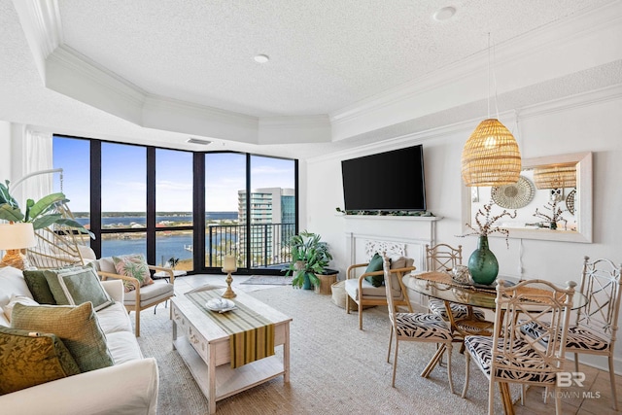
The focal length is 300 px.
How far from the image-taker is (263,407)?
2061 mm

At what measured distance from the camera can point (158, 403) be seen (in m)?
2.08

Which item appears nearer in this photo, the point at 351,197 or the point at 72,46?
the point at 72,46

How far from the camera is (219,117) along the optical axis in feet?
14.2

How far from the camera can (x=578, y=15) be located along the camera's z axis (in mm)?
2178

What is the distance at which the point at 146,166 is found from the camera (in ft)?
17.3

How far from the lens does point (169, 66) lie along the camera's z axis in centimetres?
295

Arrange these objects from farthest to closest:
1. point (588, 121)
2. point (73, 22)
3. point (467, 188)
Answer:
point (467, 188)
point (588, 121)
point (73, 22)

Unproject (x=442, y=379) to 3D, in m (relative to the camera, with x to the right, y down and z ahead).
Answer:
(1.05, 1.37, 2.38)

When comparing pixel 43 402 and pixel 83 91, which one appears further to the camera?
pixel 83 91

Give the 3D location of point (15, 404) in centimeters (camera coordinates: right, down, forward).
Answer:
(-112, 74, 112)

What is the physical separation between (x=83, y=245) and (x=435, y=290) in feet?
14.0

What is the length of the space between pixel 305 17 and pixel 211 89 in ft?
5.72

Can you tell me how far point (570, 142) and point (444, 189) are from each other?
1294mm

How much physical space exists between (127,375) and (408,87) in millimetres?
3507

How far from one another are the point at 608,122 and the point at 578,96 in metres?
0.33

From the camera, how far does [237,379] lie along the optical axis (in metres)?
2.25

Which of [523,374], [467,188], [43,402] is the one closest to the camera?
[43,402]

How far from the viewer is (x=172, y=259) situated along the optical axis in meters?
5.18

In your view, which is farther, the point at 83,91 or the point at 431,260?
the point at 431,260

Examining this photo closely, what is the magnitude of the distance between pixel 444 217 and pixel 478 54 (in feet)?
6.05

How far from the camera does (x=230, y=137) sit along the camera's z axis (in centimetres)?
443

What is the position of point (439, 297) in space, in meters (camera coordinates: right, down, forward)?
(0.90, 0.63, 2.09)
